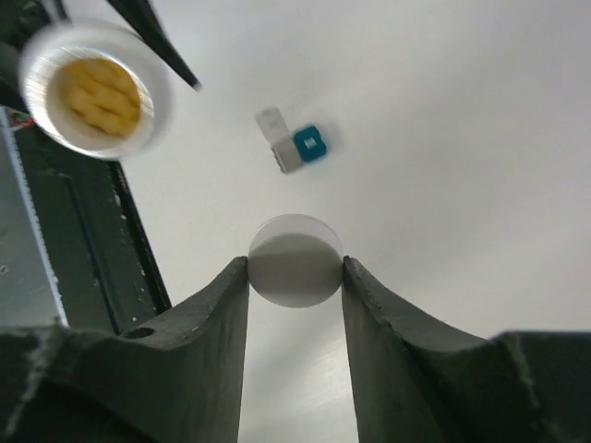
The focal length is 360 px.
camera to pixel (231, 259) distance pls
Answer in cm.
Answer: The camera is 43.9 cm from pixel (231, 259).
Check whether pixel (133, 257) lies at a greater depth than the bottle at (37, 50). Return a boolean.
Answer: True
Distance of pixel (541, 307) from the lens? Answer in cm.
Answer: I'd say 37.9 cm.
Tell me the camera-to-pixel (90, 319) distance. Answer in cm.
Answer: The camera is 45.4 cm from pixel (90, 319).
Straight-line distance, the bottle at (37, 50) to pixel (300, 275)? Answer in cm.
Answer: approx 11.6 cm
